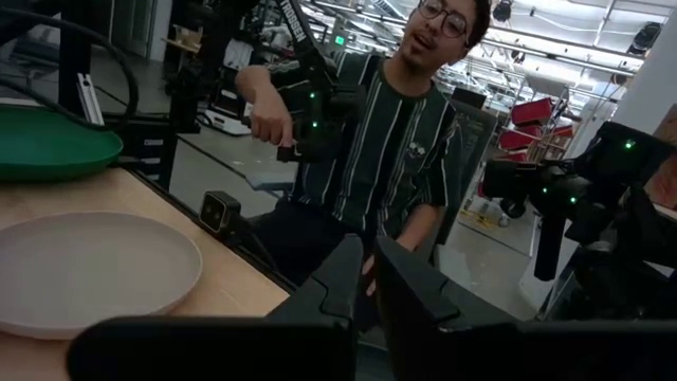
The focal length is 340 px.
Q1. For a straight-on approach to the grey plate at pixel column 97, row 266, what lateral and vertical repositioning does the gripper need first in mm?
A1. left by 257 mm / down by 131 mm

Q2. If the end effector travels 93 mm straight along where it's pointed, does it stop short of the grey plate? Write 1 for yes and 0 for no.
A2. 1

